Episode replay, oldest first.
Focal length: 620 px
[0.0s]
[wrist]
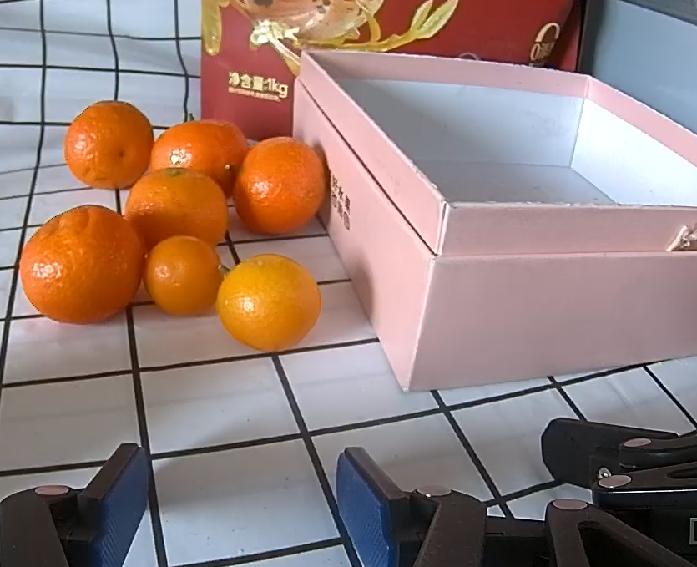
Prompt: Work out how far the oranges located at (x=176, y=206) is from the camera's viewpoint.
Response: about 24.1 cm

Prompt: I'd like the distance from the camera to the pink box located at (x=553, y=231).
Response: about 18.5 cm

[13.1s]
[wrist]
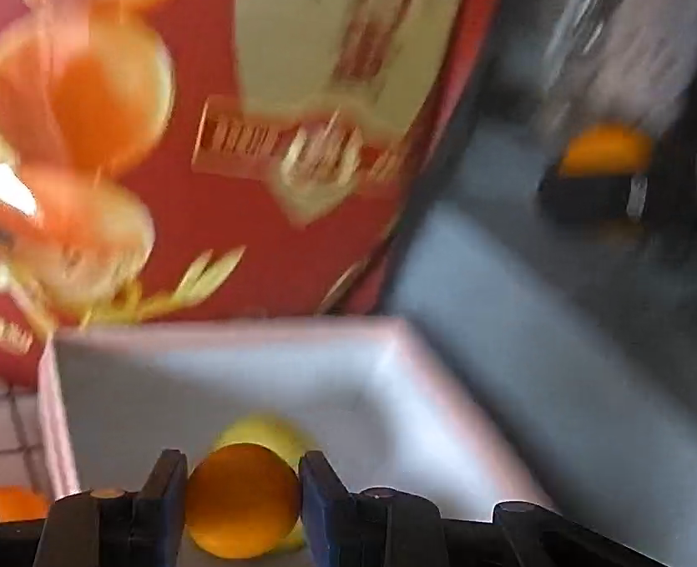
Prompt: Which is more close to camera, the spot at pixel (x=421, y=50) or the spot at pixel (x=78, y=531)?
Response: the spot at pixel (x=78, y=531)

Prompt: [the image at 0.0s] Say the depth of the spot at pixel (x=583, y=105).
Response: about 38.6 cm

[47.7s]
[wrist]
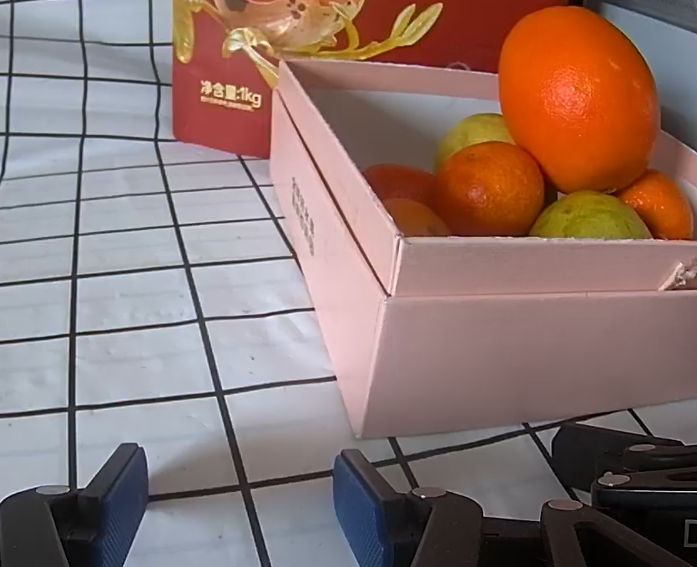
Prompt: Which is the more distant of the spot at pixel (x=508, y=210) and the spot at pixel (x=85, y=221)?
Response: the spot at pixel (x=85, y=221)

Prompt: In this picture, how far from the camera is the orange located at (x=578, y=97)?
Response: about 21.9 cm

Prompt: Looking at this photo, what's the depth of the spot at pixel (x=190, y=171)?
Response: about 34.2 cm

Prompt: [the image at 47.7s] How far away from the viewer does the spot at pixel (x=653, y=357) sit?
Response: about 20.0 cm

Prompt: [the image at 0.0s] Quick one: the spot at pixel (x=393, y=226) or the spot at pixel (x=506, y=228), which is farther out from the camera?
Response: the spot at pixel (x=393, y=226)

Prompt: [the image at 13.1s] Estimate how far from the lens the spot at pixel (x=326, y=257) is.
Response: about 32.2 cm

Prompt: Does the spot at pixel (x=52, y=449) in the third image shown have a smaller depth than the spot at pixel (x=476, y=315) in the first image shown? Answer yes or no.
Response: yes

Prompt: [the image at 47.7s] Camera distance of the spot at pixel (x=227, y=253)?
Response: about 27.0 cm

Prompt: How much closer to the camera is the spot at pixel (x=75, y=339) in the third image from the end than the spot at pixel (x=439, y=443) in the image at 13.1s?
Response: 12.2 cm

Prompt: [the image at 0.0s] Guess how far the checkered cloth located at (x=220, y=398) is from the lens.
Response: about 19.3 cm

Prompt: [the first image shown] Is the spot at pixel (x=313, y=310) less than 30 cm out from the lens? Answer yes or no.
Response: yes

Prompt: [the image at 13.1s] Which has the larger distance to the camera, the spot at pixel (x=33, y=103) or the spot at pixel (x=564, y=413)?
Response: the spot at pixel (x=564, y=413)

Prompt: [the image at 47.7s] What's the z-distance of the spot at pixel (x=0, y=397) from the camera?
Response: about 17.8 cm

